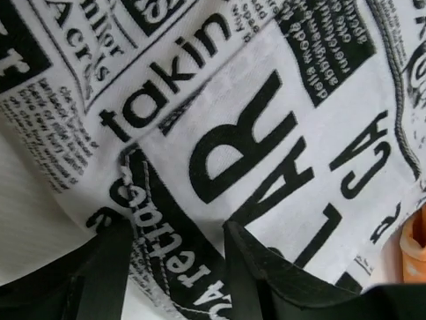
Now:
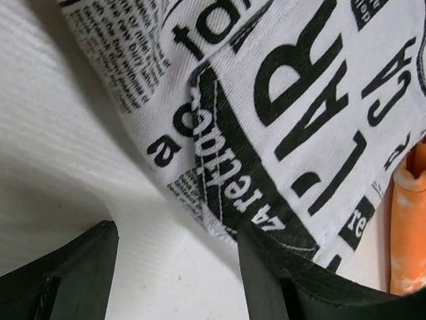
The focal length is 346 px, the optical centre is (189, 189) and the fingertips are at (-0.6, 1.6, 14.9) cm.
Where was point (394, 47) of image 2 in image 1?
[363, 120]
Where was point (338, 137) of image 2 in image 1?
[304, 211]
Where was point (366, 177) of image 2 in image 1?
[345, 252]
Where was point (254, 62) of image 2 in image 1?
[188, 143]
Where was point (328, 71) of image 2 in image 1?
[281, 148]
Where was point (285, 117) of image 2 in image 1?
[230, 194]
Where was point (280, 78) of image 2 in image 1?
[219, 157]
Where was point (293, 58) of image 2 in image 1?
[233, 138]
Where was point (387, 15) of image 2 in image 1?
[349, 91]
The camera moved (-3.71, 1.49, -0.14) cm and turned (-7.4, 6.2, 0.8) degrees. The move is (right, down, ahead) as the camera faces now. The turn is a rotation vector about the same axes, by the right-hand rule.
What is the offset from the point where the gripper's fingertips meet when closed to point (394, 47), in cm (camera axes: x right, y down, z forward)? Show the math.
Same point in image 1: (363, 120)
Lens distortion: small
With the camera's turn undone = (363, 120) rotated by (7.4, -6.2, -0.8) degrees = (322, 74)
Shift in x = 322 − 394 = -72 px
Pixels from centre = 322 − 189 = 133 px
Depth = (focal length × move right − pixels from centre × move ahead) ÷ shift = (346 × (-3.71) − 133 × (-0.14)) ÷ (-72) = (-1283.66 − (-18.62)) ÷ (-72) = -1265.04 ÷ (-72) = 17.6 cm
Right of the camera ≈ 10.6 cm
Down from the camera ≈ -7.3 cm
Offset = (right, down, depth) − fingertips = (10.6, -7.3, 17.6) − (-0.6, 1.6, 14.9) = (11.2, -8.9, 2.7) cm
Between the fingers? no
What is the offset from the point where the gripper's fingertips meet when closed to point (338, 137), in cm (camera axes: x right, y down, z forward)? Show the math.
Same point in image 1: (304, 211)
Lens distortion: small
With the camera's turn undone = (304, 211) rotated by (7.4, -6.2, -0.8) degrees = (264, 165)
Shift in x = 264 − 338 = -74 px
Pixels from centre = 264 − 189 = 75 px
Depth = (focal length × move right − pixels from centre × move ahead) ÷ shift = (346 × (-3.71) − 75 × (-0.14)) ÷ (-74) = (-1283.66 − (-10.5)) ÷ (-74) = -1273.16 ÷ (-74) = 17.2 cm
Right of the camera = (x − centre x) × depth ÷ focal length = (338 − 189) × 17.2 ÷ 346 = 7.4 cm
Down from the camera = (y − centre y) × depth ÷ focal length = (137 − 189) × 17.2 ÷ 346 = -2.6 cm
Offset = (right, down, depth) − fingertips = (7.4, -2.6, 17.2) − (-0.6, 1.6, 14.9) = (8.0, -4.2, 2.3) cm
Between the fingers? no
